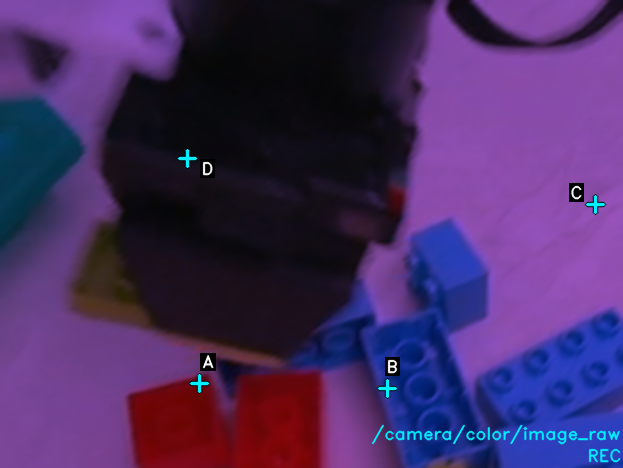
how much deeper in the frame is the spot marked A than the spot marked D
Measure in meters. It's 0.156 metres deeper.
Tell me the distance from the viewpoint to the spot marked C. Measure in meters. About 0.416 metres.
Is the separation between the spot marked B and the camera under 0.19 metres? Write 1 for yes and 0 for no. 0
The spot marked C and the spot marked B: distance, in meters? About 0.138 metres apart.
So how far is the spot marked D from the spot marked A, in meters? Around 0.172 metres, point to point.
